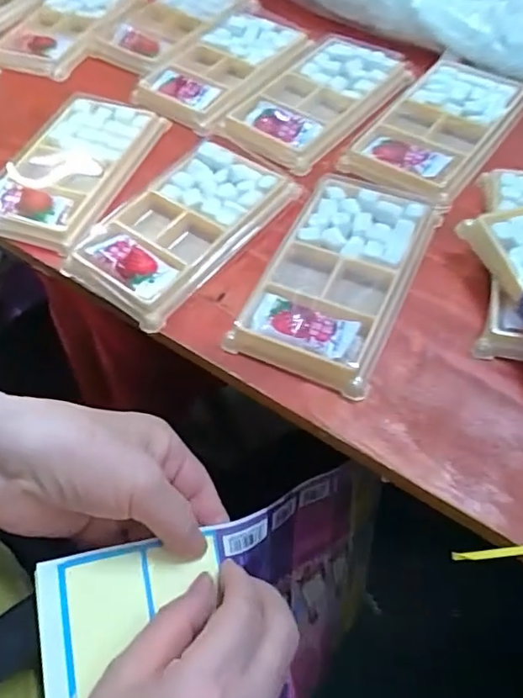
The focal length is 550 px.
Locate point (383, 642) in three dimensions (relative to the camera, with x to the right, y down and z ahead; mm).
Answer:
(185, 447, 842)

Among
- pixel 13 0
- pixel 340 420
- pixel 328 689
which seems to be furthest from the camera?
pixel 328 689

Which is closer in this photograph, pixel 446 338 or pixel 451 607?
pixel 446 338

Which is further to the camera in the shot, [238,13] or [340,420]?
[238,13]

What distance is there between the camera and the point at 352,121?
0.39 metres

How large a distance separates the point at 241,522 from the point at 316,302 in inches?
5.06

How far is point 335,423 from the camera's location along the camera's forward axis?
10.76 inches

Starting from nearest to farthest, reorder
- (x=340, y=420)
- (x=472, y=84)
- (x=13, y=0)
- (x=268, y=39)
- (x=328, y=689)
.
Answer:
(x=340, y=420) < (x=472, y=84) < (x=268, y=39) < (x=13, y=0) < (x=328, y=689)

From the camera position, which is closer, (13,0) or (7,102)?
(7,102)

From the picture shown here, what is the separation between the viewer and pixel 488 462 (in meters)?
0.26

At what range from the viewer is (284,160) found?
37.3 centimetres

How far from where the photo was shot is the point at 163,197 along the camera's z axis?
0.35 meters

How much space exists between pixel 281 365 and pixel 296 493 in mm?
106

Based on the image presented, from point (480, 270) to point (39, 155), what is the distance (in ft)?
0.99

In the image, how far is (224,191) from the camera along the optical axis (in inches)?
13.87

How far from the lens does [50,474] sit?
248mm

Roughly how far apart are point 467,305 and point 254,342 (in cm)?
12.0

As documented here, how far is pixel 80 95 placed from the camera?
42.7 cm

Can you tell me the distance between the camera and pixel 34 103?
1.456 ft

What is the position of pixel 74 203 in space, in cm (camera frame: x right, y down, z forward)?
(-12.1, -9.5, 35.9)

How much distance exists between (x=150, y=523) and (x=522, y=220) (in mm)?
251

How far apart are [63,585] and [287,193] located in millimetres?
257

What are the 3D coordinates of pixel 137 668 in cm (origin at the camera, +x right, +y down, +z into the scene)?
(-5.4, 13.9, 23.9)
